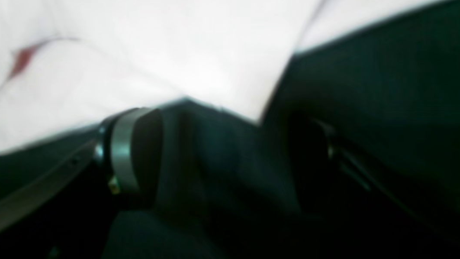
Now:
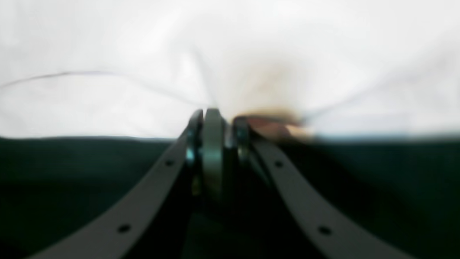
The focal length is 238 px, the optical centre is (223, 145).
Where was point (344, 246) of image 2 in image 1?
on the gripper
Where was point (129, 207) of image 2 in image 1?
on the gripper
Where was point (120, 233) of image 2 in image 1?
on the gripper
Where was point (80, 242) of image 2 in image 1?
on the gripper
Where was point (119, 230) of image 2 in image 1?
on the gripper
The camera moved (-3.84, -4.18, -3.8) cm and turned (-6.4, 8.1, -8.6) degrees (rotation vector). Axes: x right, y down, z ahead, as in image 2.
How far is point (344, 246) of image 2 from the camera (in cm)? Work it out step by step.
Match in image 1: it moves with the camera, so can't triangulate
Depth by eye ≈ 5.4 cm
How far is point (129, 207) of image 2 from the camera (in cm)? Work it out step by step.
Match in image 1: it moves with the camera, so can't triangulate
Depth by eye ≈ 6.6 cm
